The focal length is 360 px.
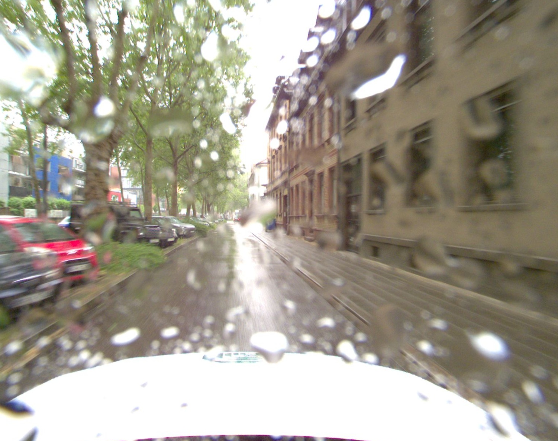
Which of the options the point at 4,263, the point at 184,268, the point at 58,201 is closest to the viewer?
the point at 4,263

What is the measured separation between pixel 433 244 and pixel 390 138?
3.58 m

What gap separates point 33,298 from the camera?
4.56 meters

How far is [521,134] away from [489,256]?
6.55 ft

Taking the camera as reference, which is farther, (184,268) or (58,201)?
(58,201)

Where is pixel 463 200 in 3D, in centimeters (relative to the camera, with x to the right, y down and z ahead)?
(341, -39, 746)

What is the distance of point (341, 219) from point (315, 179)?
4.91 metres

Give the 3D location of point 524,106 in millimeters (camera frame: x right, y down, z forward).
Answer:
(3618, -1706, 6019)

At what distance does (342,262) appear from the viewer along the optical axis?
11.6 meters

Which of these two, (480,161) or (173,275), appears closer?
(480,161)

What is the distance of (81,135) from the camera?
1026 centimetres

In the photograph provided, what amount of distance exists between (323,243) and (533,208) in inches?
484

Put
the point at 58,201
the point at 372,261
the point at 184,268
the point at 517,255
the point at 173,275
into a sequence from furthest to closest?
the point at 58,201, the point at 372,261, the point at 184,268, the point at 173,275, the point at 517,255

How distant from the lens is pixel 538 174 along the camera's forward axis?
5.76m

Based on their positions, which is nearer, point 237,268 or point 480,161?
point 480,161

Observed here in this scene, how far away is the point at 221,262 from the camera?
1208 centimetres

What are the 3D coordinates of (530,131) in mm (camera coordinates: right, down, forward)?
(3633, -1305, 5915)

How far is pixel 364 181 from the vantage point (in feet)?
41.4

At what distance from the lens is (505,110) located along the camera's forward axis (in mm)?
6698

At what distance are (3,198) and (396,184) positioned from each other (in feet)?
141

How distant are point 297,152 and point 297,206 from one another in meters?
3.64

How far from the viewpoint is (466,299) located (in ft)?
21.9

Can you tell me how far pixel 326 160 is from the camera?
17355 millimetres
